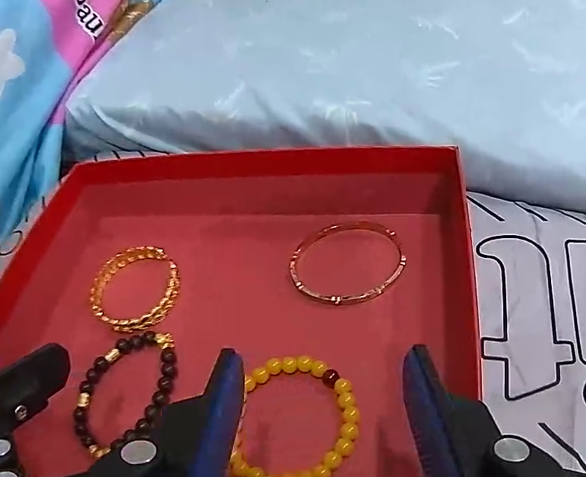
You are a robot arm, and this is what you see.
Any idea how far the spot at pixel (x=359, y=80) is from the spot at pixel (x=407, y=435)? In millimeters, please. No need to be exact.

about 237 mm

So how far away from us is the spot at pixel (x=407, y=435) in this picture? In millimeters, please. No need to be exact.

about 181 mm

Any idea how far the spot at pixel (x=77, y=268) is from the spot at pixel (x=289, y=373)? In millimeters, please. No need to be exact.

about 166 mm

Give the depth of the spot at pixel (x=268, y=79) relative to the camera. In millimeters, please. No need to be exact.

about 335 mm

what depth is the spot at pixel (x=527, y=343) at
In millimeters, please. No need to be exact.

about 199 mm

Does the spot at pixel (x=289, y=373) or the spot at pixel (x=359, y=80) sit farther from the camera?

the spot at pixel (x=359, y=80)

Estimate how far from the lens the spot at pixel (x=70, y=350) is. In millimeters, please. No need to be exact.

about 244 mm

